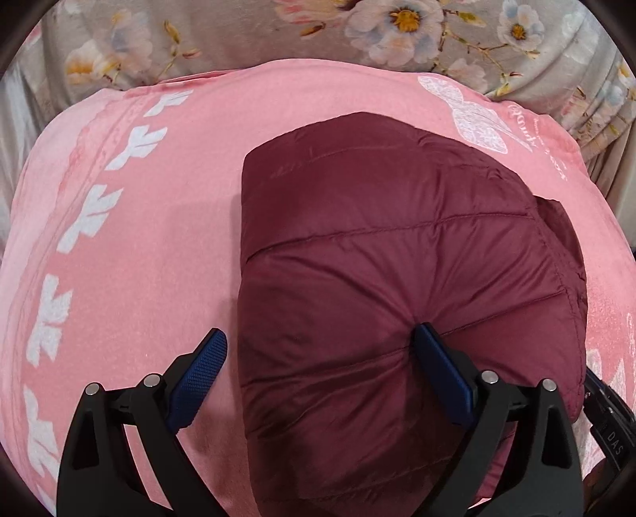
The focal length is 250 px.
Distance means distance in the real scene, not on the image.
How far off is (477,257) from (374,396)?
8.9 centimetres

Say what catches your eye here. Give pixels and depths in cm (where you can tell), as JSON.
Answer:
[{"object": "grey floral bedsheet", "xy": [357, 35]}, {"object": "maroon quilted puffer jacket", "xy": [397, 254], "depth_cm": 11.2}, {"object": "pink blanket", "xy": [139, 247], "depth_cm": 19.3}]

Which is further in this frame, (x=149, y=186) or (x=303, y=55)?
(x=303, y=55)

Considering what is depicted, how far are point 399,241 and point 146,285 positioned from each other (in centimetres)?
19.3

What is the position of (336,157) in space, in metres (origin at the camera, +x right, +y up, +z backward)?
(0.010, 0.059, -0.135)

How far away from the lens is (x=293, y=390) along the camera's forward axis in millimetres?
94

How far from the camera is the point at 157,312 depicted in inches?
6.01

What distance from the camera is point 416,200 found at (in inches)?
4.73

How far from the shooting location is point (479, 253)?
112mm

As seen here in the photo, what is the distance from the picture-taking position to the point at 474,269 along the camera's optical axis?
111 mm

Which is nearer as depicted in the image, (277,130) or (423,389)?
(423,389)

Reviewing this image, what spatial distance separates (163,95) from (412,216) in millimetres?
555

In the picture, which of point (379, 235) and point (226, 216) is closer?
point (379, 235)

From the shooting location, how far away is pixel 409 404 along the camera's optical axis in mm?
91

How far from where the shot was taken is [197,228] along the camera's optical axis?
208 millimetres

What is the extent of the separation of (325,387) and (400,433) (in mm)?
42

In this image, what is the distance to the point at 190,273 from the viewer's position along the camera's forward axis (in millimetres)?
176

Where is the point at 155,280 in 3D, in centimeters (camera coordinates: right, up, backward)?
(-13.6, -1.9, -17.1)
